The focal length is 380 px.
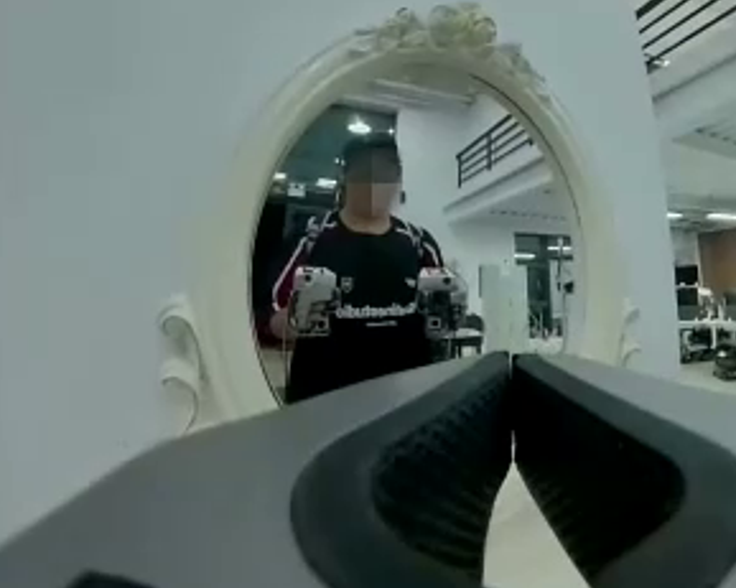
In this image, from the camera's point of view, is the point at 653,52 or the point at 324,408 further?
the point at 653,52

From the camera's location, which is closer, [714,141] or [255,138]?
[255,138]

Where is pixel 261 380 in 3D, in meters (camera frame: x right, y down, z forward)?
(-0.115, 0.094, 0.447)

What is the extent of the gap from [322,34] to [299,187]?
192mm

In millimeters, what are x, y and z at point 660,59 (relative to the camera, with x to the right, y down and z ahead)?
(2405, -1899, 2164)

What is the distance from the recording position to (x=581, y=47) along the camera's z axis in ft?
1.67

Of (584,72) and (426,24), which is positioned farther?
(584,72)

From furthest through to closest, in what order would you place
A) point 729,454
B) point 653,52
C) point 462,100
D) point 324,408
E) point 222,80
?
point 653,52 > point 462,100 > point 222,80 > point 324,408 > point 729,454

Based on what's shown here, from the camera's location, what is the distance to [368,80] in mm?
448

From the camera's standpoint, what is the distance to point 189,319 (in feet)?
1.35

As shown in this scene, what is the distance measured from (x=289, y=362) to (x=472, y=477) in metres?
0.39

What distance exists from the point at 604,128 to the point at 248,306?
596mm

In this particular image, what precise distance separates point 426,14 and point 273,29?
20.2cm

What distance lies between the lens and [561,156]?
1.606ft

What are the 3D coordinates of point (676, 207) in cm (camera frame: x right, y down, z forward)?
(380.2, -88.6, 371.4)

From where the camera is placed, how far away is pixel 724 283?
12.981ft

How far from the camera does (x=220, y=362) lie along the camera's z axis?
0.42m

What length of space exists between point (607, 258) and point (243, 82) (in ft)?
1.80

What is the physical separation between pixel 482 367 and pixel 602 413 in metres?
0.04

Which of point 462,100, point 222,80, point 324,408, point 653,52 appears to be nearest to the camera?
point 324,408

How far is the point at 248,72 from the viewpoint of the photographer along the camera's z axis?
40.8 cm

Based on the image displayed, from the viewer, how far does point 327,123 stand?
45.3cm

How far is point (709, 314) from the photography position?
4.18 m
